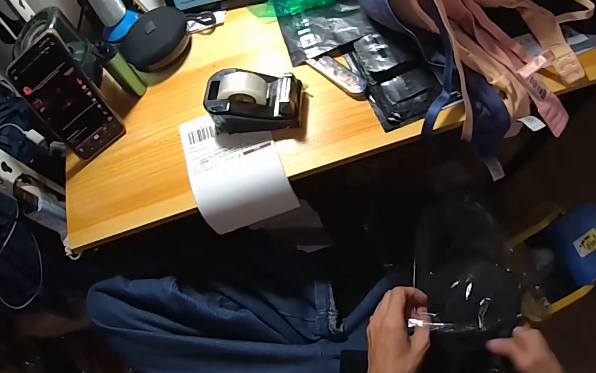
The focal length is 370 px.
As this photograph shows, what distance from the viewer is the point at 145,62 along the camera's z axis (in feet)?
1.388

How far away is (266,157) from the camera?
0.374 metres

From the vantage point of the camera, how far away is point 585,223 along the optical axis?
52.1 cm

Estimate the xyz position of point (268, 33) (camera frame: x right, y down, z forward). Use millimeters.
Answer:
(-48, -207, 474)

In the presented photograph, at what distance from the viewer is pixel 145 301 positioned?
0.408 m

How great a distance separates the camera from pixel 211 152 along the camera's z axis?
387 mm

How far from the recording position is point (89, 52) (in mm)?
366

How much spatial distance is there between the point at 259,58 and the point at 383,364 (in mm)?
382

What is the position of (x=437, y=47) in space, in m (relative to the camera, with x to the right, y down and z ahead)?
(0.145, -0.149, 0.351)

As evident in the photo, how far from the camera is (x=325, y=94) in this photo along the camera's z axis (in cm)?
39.0

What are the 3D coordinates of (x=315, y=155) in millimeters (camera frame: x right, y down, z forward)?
(17, -32, 372)

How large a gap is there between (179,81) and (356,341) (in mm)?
397

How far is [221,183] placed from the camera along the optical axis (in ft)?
1.219

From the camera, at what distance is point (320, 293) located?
451mm
